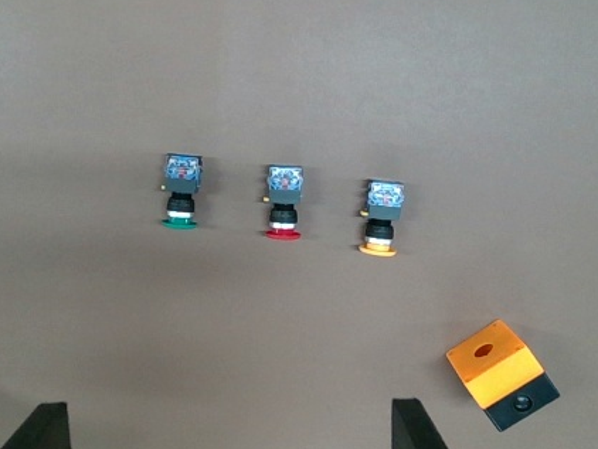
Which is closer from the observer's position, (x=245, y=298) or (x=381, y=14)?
(x=381, y=14)

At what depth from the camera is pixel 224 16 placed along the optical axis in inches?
21.80

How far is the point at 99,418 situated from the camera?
2.112 feet

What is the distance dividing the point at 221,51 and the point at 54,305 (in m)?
0.342

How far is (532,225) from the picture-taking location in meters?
0.600

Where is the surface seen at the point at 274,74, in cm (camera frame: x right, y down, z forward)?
(-2.6, -15.7, 56.6)

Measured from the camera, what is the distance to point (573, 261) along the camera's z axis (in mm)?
608

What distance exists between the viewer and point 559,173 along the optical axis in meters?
0.589

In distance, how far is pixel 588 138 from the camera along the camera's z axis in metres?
0.581

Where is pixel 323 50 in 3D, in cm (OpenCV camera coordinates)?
(2.5, -18.0, 56.2)

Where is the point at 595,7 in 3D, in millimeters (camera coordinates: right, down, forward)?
(295, -217, 555)

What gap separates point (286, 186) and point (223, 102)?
112mm

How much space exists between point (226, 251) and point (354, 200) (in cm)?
15.1

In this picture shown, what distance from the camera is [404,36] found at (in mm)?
560

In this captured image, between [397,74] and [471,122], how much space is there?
9.2 centimetres

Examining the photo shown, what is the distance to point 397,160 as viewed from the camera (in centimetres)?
58.5

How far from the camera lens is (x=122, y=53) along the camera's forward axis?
0.560 metres

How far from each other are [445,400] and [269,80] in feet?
1.343

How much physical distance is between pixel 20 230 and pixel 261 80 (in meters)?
0.317

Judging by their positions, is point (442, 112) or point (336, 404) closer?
point (442, 112)

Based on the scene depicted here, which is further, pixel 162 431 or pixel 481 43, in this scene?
pixel 162 431
